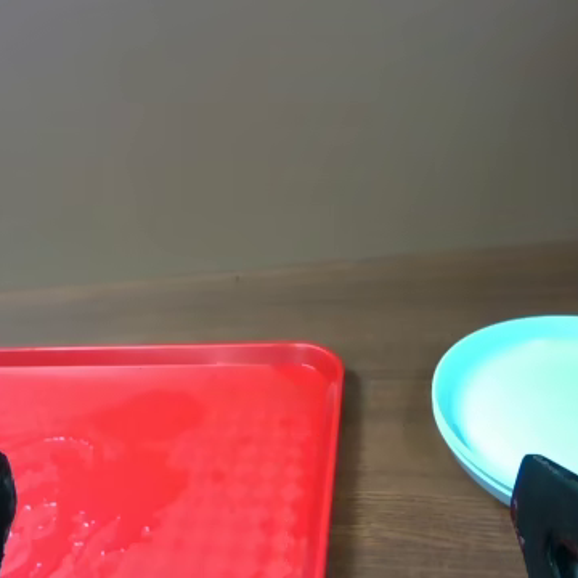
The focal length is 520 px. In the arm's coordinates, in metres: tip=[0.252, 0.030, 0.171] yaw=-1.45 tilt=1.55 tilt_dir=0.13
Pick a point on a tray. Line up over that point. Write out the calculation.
Tray: pixel (166, 440)
Going straight down, the gripper lands: below the image
Gap right in the image ≈ -0.102 m
Gap up in the image ≈ 0.227 m
Image right, in the arm's axes = (cos(yaw), sin(yaw)) = (cos(-1.45), sin(-1.45)) = (0.121, -0.993)
Image up, in the arm's axes = (-sin(yaw), cos(yaw)) = (0.993, 0.121)
Move = gap right × image right + gap up × image up = -0.102 × (0.121, -0.993) + 0.227 × (0.993, 0.121) = (0.213, 0.129) m
Target = tip + move = (0.252, 0.030) + (0.213, 0.129) = (0.465, 0.159) m
Length of the move = √(0.213² + 0.129²) = 0.249 m
Lined up before moving (within 0.02 m)? 0.249 ≥ 0.02, so no
